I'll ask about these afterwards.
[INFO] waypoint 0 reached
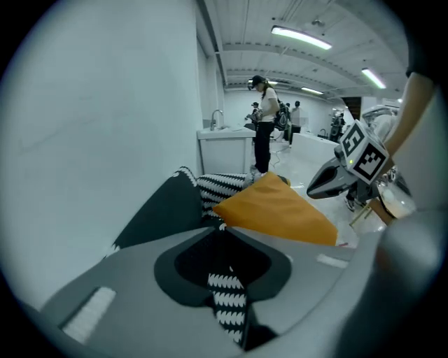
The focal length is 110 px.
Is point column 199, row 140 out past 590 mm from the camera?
yep
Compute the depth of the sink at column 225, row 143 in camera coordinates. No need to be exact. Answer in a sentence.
The z-distance from the camera to the sink at column 225, row 143 is 932 mm.
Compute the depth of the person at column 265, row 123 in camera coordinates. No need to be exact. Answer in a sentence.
The camera depth at the person at column 265, row 123 is 1440 mm.
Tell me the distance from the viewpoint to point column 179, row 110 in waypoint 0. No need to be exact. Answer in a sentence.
The distance between the lens and point column 179, row 110 in waypoint 0 is 561 mm.
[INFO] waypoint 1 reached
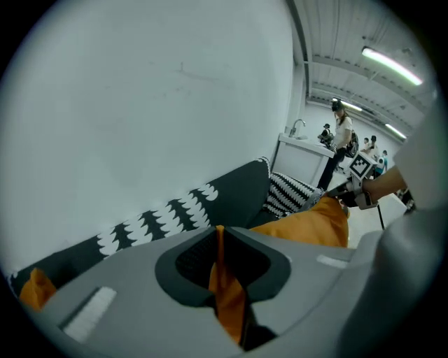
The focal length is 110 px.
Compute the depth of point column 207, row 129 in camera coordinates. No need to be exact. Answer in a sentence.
Relative to the camera, point column 207, row 129 sits at a depth of 305 mm.
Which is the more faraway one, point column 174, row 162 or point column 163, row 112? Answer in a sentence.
Of point column 174, row 162 and point column 163, row 112, the one sitting further away is point column 174, row 162.
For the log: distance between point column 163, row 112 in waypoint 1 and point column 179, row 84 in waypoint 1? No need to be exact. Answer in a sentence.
The actual distance between point column 163, row 112 in waypoint 1 and point column 179, row 84 in waypoint 1 is close to 83 mm.
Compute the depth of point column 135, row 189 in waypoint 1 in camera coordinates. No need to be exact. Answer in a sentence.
The camera is separated from point column 135, row 189 in waypoint 1 by 196 mm.
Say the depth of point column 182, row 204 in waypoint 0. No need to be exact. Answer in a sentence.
Relative to the camera, point column 182, row 204 in waypoint 0 sits at a depth of 477 mm.
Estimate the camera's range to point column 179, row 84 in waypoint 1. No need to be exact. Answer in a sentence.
From where the picture was taken, point column 179, row 84 in waypoint 1 is about 190 mm away.
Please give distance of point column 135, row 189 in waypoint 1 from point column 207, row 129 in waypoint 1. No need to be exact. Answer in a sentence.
The real-world distance between point column 135, row 189 in waypoint 1 and point column 207, row 129 in waypoint 1 is approximately 253 mm.
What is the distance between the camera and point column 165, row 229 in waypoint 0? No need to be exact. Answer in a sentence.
Seen from the camera, point column 165, row 229 in waypoint 0 lies at a depth of 342 mm.
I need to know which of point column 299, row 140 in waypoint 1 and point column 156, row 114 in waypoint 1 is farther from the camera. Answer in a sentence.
Seen from the camera, of point column 299, row 140 in waypoint 1 and point column 156, row 114 in waypoint 1 the further one is point column 299, row 140 in waypoint 1.
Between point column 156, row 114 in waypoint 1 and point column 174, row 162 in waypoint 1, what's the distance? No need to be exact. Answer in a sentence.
The segment joining point column 156, row 114 in waypoint 1 and point column 174, row 162 in waypoint 1 has a length of 123 mm.
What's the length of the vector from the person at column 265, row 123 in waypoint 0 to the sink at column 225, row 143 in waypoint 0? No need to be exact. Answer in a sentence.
The distance separating the person at column 265, row 123 in waypoint 0 and the sink at column 225, row 143 in waypoint 0 is roughly 952 mm.
